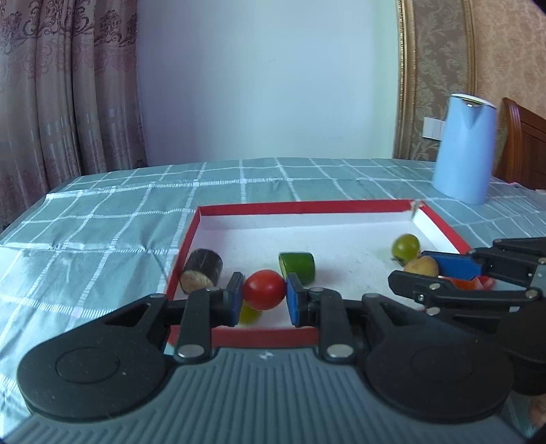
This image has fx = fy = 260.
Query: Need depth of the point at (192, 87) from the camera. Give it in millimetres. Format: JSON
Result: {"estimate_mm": 1045}
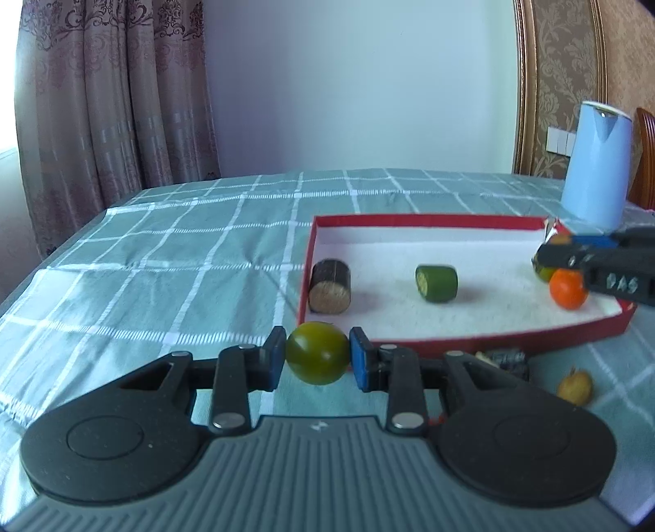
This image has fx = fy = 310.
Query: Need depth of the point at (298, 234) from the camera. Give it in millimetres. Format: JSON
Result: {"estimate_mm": 372}
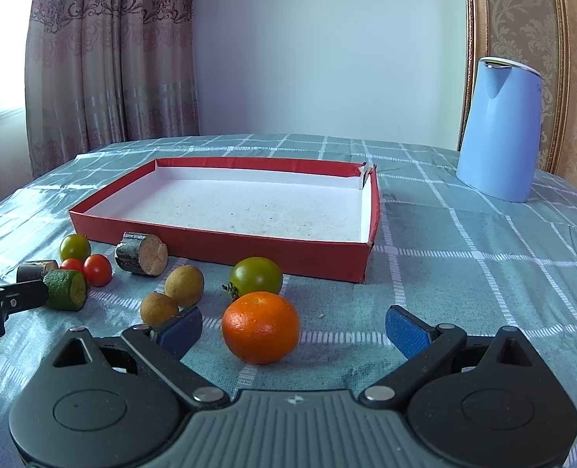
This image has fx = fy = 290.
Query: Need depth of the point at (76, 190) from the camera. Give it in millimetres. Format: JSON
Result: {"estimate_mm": 412}
